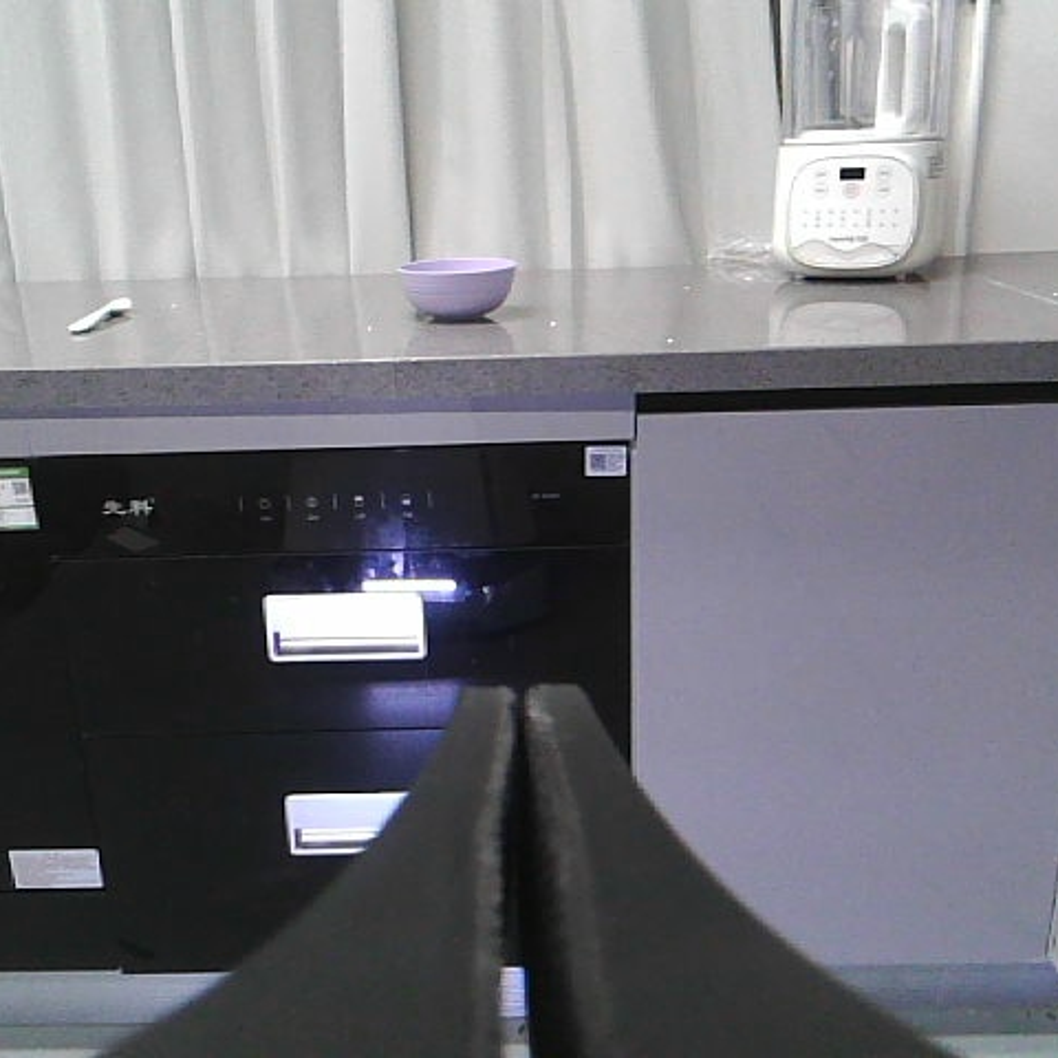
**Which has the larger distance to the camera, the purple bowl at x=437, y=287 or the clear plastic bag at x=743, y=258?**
Of the purple bowl at x=437, y=287 and the clear plastic bag at x=743, y=258, the more distant from the viewpoint is the clear plastic bag.

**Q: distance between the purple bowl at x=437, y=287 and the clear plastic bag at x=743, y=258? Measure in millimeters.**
Between the purple bowl at x=437, y=287 and the clear plastic bag at x=743, y=258, the distance is 549 millimetres.

